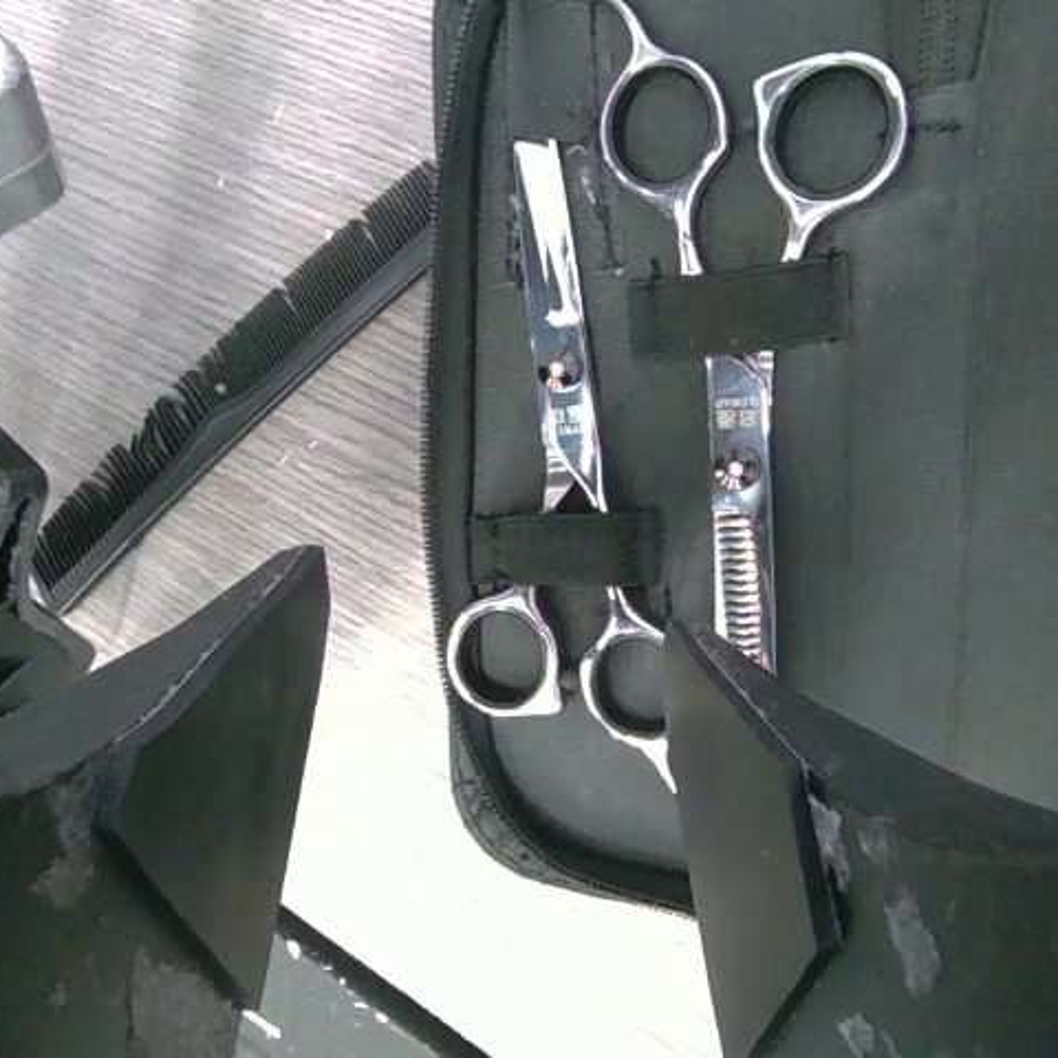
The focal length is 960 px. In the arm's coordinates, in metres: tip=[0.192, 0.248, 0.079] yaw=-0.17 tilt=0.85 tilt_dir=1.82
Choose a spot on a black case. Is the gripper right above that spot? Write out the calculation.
Black case: pixel (992, 430)
Spot straight below the gripper: (596, 584)
Gap right in the picture ≈ 0.073 m
Gap up in the picture ≈ 0.033 m
Picture right, in the arm's axes = (cos(yaw), sin(yaw)) = (cos(-0.17), sin(-0.17)) = (0.986, -0.169)
Picture up, in the arm's axes = (-sin(yaw), cos(yaw)) = (0.169, 0.986)
Move = gap right · picture right + gap up · picture up = 0.073 · (0.986, -0.169) + 0.033 · (0.169, 0.986) = (0.078, 0.020) m
Target = tip + move = (0.192, 0.248) + (0.078, 0.020) = (0.270, 0.268) m
Length of the move = √(0.078² + 0.020²) = 0.081 m
Lined up (within 0.02 m)? 0.081 ≥ 0.02, so no
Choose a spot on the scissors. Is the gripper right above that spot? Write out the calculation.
Scissors: pixel (739, 380)
Spot straight below the gripper: (596, 584)
Gap right in the picture ≈ 0.028 m
Gap up in the picture ≈ 0.041 m
Picture right, in the arm's axes = (cos(yaw), sin(yaw)) = (cos(-0.17), sin(-0.17)) = (0.986, -0.169)
Picture up, in the arm's axes = (-sin(yaw), cos(yaw)) = (0.169, 0.986)
Move = gap right · picture right + gap up · picture up = 0.028 · (0.986, -0.169) + 0.041 · (0.169, 0.986) = (0.035, 0.036) m
Target = tip + move = (0.192, 0.248) + (0.035, 0.036) = (0.227, 0.284) m
Length of the move = √(0.035² + 0.036²) = 0.050 m
Lined up (within 0.02 m)? 0.050 ≥ 0.02, so no
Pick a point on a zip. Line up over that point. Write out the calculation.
Zip: pixel (479, 49)
Spot straight below the gripper: (596, 584)
Gap right in the picture ≈ -0.025 m
Gap up in the picture ≈ 0.108 m
Picture right, in the arm's axes = (cos(yaw), sin(yaw)) = (cos(-0.17), sin(-0.17)) = (0.986, -0.169)
Picture up, in the arm's axes = (-sin(yaw), cos(yaw)) = (0.169, 0.986)
Move = gap right · picture right + gap up · picture up = -0.025 · (0.986, -0.169) + 0.108 · (0.169, 0.986) = (-0.006, 0.111) m
Target = tip + move = (0.192, 0.248) + (-0.006, 0.111) = (0.186, 0.359) m
Length of the move = √((-0.006)² + 0.111²) = 0.111 m
Lined up already (within 0.02 m)? 0.111 ≥ 0.02, so no
